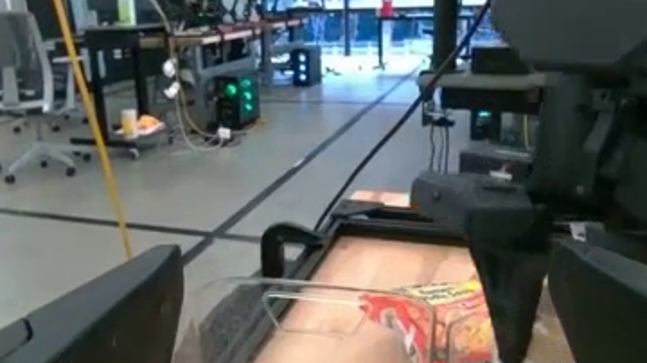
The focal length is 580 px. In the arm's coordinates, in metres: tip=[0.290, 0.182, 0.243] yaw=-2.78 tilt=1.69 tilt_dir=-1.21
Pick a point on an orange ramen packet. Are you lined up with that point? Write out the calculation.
Orange ramen packet: at (394, 308)
Spot straight below the gripper: below the image
Error right in the image ~ 0.046 m
Error up in the image ~ 0.354 m
Image right, in the arm's axes = (cos(yaw), sin(yaw)) = (cos(-2.78), sin(-2.78)) = (-0.935, -0.354)
Image up, in the arm's axes = (-sin(yaw), cos(yaw)) = (0.354, -0.935)
Move = error right * image right + error up * image up = 0.046 * (-0.935, -0.354) + 0.354 * (0.354, -0.935) = (0.082, -0.347) m
New position = tip + move = (0.290, 0.182) + (0.082, -0.347) = (0.372, -0.165) m
Length of the move = sqrt(0.082**2 + (-0.347)**2) = 0.357 m
Lined up (within 0.02 m)? 0.357 >= 0.02, so no
